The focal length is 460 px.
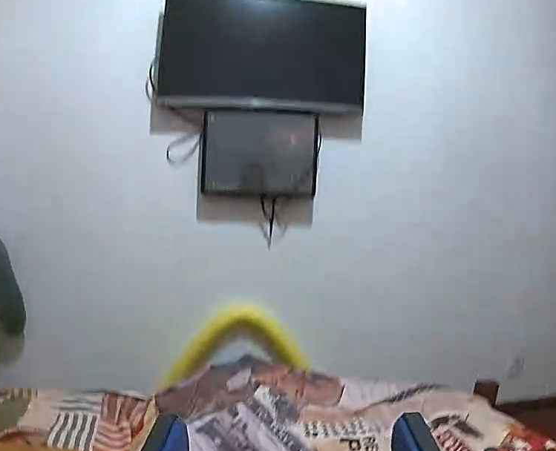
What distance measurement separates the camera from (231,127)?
1552 millimetres

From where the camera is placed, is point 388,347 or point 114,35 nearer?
point 114,35

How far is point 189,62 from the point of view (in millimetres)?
1524

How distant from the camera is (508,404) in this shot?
1.865 metres

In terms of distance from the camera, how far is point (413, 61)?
1681 millimetres

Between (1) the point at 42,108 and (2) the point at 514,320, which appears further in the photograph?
(2) the point at 514,320

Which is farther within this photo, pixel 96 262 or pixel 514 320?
pixel 514 320

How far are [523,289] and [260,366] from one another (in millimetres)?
1422

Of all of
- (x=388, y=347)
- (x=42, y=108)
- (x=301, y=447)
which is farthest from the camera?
(x=388, y=347)

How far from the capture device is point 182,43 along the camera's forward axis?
59.72 inches

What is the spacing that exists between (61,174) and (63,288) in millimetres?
424

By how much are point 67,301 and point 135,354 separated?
336mm

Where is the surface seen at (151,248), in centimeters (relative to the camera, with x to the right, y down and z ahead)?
(-46.0, 7.6, 161.4)

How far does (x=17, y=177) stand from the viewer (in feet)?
5.011

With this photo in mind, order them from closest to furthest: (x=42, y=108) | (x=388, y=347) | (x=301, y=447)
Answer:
(x=301, y=447)
(x=42, y=108)
(x=388, y=347)

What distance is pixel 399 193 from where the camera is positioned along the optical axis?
171.2cm

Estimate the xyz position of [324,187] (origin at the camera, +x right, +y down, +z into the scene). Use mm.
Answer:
(168, -143, 1674)

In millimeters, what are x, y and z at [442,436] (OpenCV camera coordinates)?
(304, 378, 731)

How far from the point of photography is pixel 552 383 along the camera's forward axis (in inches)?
74.76

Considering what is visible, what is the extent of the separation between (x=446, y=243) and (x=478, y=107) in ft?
1.950

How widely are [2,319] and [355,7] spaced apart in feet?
5.719

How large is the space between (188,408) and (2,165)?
1273mm

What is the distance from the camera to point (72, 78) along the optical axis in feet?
5.043
